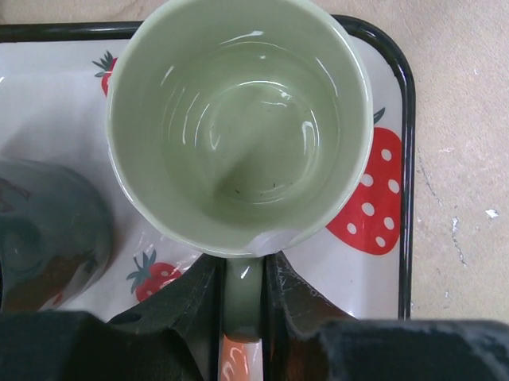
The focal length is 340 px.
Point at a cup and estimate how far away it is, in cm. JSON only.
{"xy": [238, 109], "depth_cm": 15.3}
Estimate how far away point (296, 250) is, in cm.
19.8
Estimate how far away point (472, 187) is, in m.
0.19
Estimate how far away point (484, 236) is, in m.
0.20
